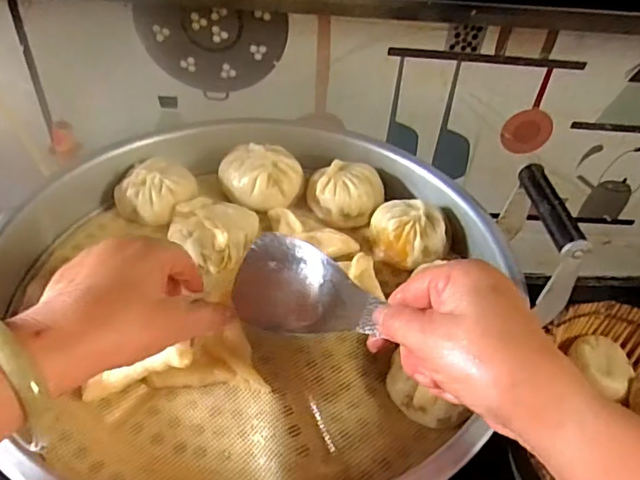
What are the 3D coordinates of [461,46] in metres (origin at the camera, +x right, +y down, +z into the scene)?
(0.158, -0.215, 0.610)

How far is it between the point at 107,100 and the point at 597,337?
0.650 m

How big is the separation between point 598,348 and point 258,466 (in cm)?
47.8

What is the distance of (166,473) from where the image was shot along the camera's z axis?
36.1 cm

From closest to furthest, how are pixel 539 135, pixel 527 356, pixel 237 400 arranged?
1. pixel 527 356
2. pixel 237 400
3. pixel 539 135

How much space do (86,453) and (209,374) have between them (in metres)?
0.092

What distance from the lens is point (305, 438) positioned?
1.244 feet

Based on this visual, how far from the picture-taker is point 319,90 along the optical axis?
0.645 meters

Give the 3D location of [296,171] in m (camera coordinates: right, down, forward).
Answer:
(-0.023, -0.070, 0.561)

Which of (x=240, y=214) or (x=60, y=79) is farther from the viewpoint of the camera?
(x=60, y=79)

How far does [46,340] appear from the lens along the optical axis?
0.885 ft

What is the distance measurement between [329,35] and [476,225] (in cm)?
27.0

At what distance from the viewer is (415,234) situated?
0.495 metres

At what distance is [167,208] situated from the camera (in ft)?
1.705

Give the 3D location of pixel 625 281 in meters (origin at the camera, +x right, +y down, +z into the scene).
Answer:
(0.491, 0.066, 0.873)

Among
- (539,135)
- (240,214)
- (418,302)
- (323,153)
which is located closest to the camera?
(418,302)

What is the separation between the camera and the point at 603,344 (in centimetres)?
66.1

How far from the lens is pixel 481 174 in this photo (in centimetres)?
72.9

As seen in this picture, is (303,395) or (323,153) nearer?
(303,395)

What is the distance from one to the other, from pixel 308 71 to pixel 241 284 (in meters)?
0.311

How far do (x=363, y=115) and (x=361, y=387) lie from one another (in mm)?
363

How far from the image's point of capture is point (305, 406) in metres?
0.396

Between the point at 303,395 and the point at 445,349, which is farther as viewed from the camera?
the point at 303,395
